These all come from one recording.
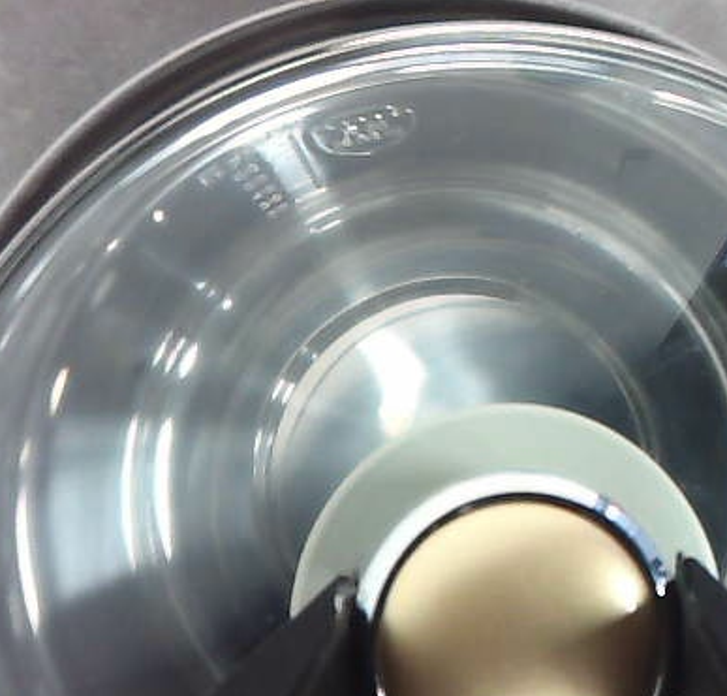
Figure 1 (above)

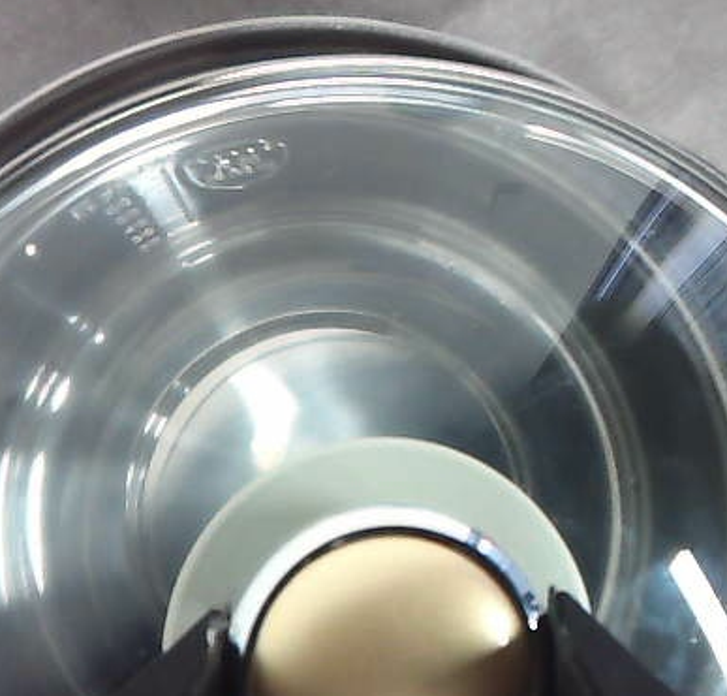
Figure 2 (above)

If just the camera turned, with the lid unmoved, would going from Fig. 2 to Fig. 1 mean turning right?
no
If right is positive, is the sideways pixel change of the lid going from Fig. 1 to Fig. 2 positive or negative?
negative
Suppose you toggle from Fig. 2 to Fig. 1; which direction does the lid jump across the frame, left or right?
right
